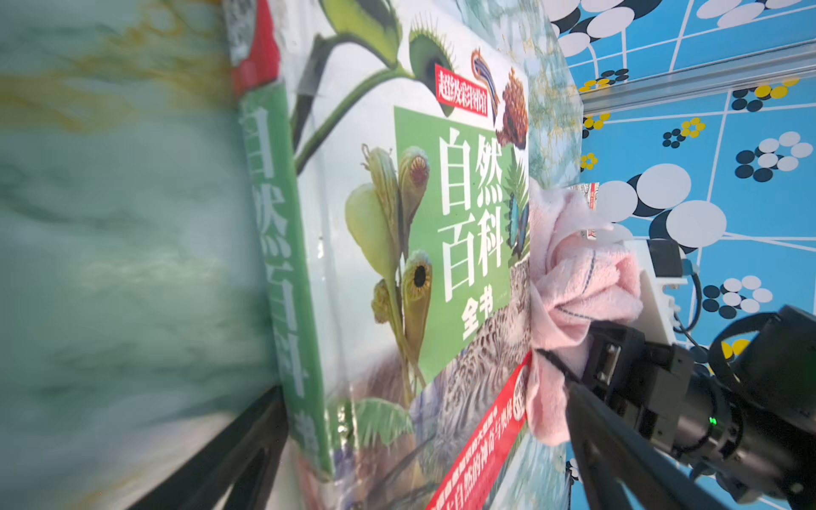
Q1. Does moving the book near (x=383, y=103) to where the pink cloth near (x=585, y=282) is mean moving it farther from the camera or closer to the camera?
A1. Farther

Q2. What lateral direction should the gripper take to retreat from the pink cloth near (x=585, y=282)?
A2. Left

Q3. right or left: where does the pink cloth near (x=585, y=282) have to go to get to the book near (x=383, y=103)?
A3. Left

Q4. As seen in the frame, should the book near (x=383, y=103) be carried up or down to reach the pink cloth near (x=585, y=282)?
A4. Down

